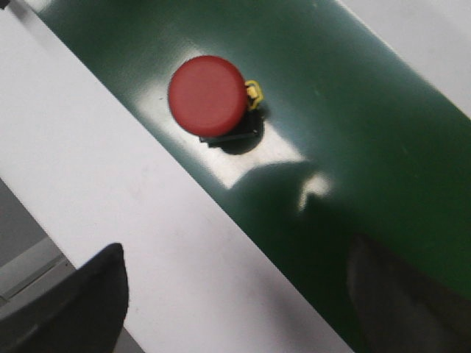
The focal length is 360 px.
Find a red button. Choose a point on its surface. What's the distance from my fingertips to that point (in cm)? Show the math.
Where the fingertips would meet: at (240, 266), depth ~ 11.7 cm
Red button: at (207, 88), depth ~ 14.8 cm
Forward = object depth - fingertip depth = 14.8 - 11.7 = 3.1 cm
Right of the fingertips ~ -1.3 cm
Down from the fingertips ~ -6.5 cm
Distance = sqrt(forward**2 + right**2 + down**2) = sqrt(3.1**2 + (-1.3)**2 + (-6.5)**2) = 7.3 cm
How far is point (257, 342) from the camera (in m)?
0.285
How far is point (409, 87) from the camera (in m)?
0.206
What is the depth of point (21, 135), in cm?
30.4
